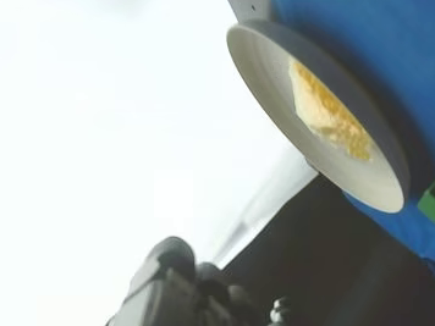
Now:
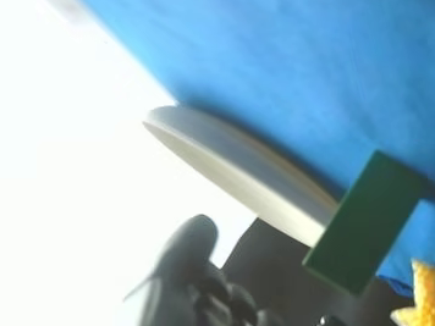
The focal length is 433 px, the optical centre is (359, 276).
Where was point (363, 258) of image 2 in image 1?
out of view
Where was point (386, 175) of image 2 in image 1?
out of view
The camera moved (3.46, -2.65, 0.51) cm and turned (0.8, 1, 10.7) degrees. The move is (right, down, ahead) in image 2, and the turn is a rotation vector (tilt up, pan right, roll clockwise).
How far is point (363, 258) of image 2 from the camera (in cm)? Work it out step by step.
Same point in image 1: out of view, so can't triangulate
Depth by eye: about 15.2 cm
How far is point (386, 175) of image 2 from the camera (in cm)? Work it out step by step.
Same point in image 1: out of view, so can't triangulate
Depth by eye: about 15.3 cm
